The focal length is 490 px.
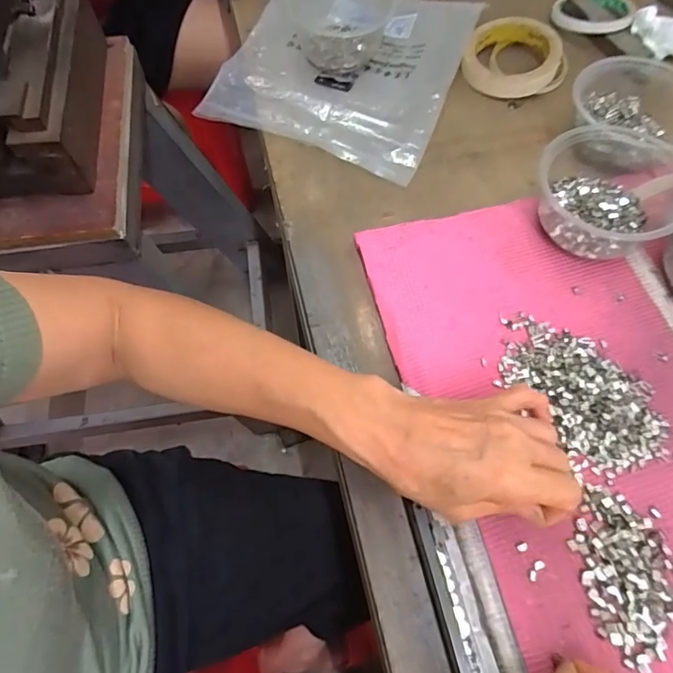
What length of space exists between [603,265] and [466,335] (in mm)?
135

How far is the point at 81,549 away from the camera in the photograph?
1.228 feet

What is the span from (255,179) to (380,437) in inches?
43.13

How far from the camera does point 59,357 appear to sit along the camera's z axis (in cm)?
28.9

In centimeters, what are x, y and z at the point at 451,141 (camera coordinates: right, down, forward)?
(11.5, -19.8, 48.1)

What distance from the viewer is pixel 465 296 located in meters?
0.41

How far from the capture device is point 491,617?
1.070ft

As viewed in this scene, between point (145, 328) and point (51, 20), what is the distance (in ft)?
1.25

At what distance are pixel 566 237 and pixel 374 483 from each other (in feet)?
0.83

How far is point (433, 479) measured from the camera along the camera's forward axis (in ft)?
0.94

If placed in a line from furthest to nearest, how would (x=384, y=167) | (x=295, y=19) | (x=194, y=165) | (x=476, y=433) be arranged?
(x=194, y=165)
(x=295, y=19)
(x=384, y=167)
(x=476, y=433)

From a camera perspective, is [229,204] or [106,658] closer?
[106,658]

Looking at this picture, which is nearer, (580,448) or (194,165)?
(580,448)

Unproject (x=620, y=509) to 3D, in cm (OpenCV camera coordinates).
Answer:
(19.0, 11.4, 34.6)

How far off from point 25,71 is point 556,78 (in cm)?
52.2

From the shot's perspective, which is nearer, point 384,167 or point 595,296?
point 595,296

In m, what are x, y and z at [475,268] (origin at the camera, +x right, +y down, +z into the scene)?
(0.118, -0.059, 0.419)

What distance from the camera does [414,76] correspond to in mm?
506

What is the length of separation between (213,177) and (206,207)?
108mm

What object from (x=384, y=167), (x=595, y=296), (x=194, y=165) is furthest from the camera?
(x=194, y=165)

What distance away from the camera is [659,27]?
1.668 ft

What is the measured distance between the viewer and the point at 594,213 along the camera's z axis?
410mm

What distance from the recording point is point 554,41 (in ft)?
1.62
